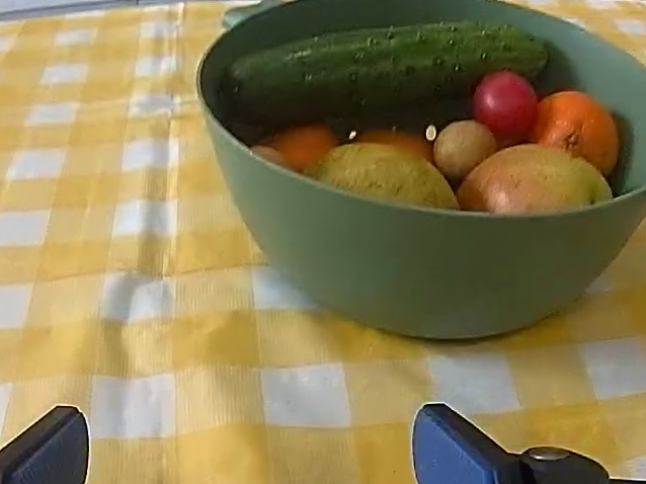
[request] To blur out the red tomato @ (507, 104) for privacy, which half of the image should I blur, right or left? Answer in JSON.
[reply] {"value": "right"}
[request] From the camera's view, can you rule out the cucumber being to the left of the red tomato @ (507, 104)? Answer in JSON.
[reply] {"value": "no"}
